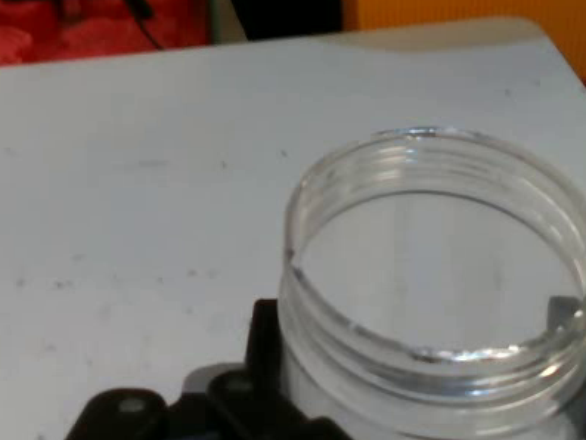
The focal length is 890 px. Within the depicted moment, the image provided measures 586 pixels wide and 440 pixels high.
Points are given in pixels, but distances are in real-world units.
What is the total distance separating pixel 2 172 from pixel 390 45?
0.31 metres

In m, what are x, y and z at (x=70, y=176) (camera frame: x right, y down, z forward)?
(-0.147, -0.029, 0.582)

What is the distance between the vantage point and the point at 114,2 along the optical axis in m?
0.93

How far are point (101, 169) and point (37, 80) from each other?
0.489 ft

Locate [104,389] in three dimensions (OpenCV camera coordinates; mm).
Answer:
(-91, 82, 432)

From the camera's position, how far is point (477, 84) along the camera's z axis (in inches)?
25.21

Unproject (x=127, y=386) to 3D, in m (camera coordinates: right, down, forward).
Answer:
(-0.080, 0.080, 0.431)

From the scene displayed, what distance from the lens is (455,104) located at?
622mm

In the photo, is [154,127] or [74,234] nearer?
[74,234]

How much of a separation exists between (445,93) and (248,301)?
0.808 ft

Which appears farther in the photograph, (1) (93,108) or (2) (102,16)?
(2) (102,16)

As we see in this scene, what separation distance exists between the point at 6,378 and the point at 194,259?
0.398 feet

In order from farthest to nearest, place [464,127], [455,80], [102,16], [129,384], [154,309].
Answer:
1. [102,16]
2. [455,80]
3. [464,127]
4. [154,309]
5. [129,384]

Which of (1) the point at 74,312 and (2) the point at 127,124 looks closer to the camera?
(1) the point at 74,312

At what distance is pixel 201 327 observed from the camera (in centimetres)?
46.1

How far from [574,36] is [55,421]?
1.913 ft

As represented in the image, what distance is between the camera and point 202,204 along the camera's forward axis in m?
0.55

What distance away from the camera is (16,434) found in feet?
1.35

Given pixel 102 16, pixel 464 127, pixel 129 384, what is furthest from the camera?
pixel 102 16

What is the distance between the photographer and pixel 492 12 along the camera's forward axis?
775 mm

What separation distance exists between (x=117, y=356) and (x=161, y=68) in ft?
1.02

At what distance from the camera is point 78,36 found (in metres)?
0.87

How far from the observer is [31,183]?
22.67 inches
